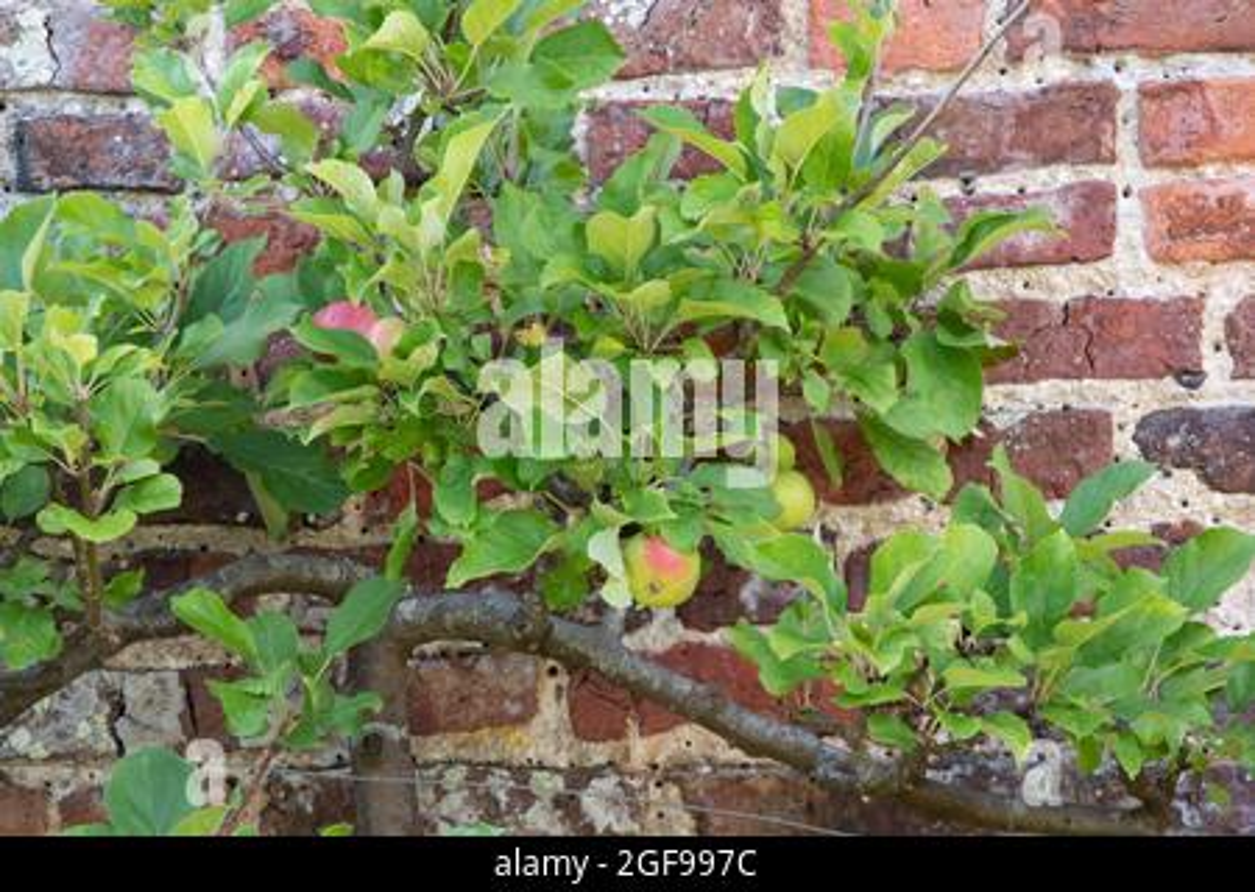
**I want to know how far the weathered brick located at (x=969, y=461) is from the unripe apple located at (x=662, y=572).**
0.31 metres

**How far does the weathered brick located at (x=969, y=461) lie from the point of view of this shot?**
2.17 metres

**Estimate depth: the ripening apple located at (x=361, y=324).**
1.96 metres

